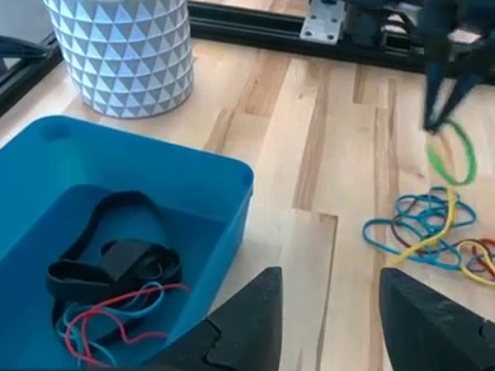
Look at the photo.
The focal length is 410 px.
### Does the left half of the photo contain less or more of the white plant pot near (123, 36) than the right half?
more

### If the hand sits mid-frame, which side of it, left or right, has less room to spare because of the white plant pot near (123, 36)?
left

